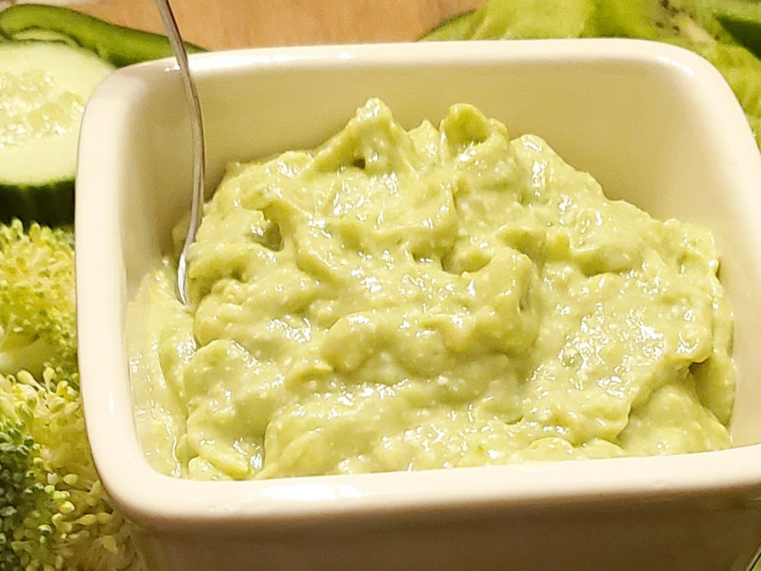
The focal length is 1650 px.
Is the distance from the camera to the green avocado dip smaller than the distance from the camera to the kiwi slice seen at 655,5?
Yes.
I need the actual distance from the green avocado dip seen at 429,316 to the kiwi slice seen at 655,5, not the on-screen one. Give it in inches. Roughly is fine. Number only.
5
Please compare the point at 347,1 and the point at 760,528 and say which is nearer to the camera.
point at 760,528
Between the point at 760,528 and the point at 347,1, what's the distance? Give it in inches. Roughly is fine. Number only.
7
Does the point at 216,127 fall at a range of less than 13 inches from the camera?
Yes.
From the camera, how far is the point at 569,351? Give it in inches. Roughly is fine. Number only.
9
